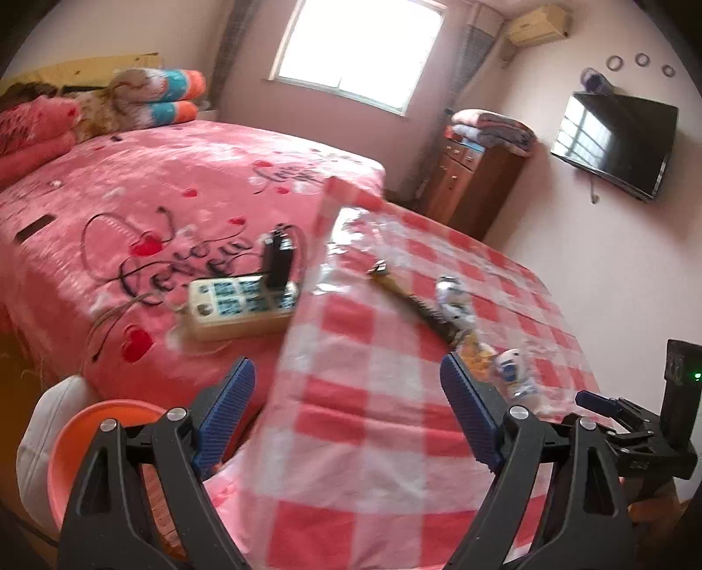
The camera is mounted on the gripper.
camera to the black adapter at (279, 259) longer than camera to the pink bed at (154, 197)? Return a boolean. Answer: False
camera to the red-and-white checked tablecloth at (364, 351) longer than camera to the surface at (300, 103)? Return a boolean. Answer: False
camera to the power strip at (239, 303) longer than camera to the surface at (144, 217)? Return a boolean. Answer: False
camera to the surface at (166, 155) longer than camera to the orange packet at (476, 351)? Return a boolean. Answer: True
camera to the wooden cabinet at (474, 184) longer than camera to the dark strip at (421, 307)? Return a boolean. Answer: True
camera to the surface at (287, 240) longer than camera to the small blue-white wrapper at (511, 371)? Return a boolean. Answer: True
